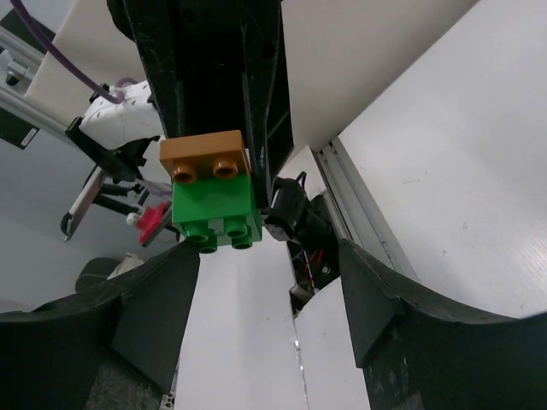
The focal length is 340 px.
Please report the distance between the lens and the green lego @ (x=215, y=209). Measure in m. About 0.129 m.
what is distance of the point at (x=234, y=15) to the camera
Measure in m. 0.184 m, roughly.
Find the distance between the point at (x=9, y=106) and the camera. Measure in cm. Roughly 66.3 cm from the viewpoint.
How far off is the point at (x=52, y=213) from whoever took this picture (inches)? Somewhere near 94.2 in.
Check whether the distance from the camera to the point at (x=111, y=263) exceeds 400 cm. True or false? false
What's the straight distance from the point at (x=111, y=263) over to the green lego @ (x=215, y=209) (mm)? Estimated: 3089 mm.
